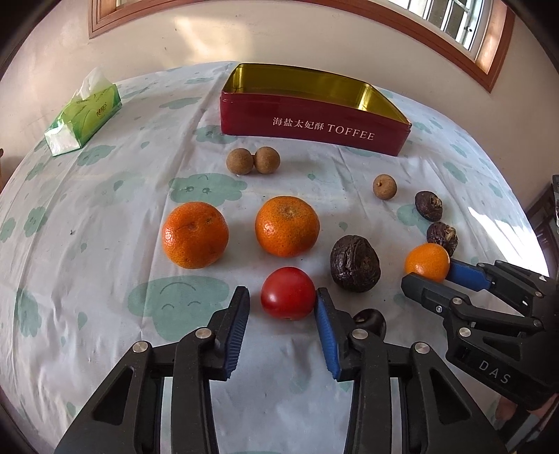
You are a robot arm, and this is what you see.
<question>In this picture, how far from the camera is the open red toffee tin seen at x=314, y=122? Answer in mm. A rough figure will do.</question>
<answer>209</answer>
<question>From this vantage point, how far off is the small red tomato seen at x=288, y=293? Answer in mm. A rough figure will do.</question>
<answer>108</answer>
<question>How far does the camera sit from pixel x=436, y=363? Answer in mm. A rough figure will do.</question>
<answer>52</answer>
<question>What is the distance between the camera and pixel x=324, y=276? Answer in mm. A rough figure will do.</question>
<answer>142</answer>
